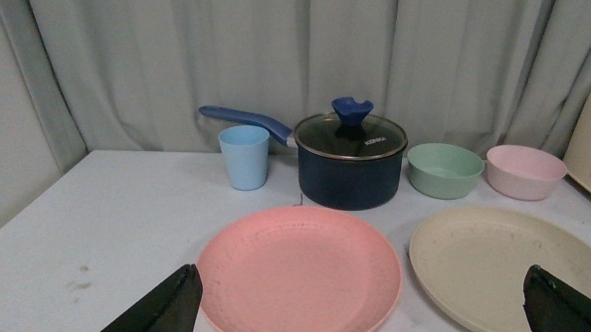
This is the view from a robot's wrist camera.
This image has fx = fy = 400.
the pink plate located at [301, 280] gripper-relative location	left by 2.7cm, down by 25.2cm and forward by 26.0cm
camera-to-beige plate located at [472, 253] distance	49.4cm
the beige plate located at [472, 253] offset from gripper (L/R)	right by 18.3cm
